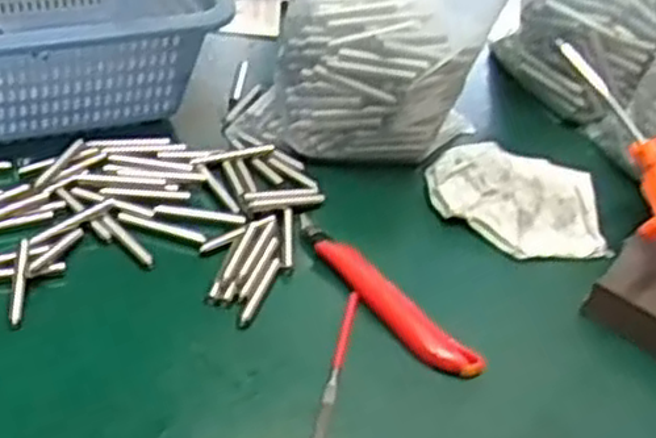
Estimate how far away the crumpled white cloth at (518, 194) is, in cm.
60.0
